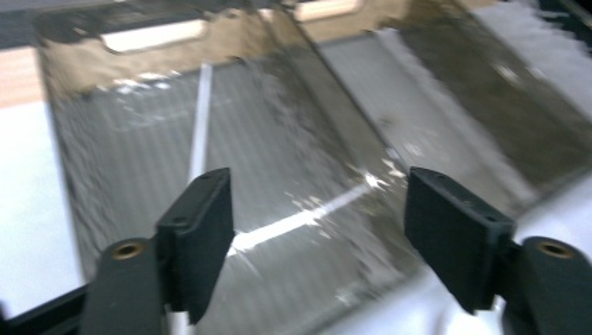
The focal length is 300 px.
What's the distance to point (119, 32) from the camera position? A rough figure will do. 24 cm
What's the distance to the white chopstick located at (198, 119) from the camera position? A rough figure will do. 27 cm
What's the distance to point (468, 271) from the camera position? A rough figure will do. 7 cm
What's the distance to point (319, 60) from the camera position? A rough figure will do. 23 cm
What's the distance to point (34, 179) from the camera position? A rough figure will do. 22 cm
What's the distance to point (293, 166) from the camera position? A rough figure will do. 26 cm
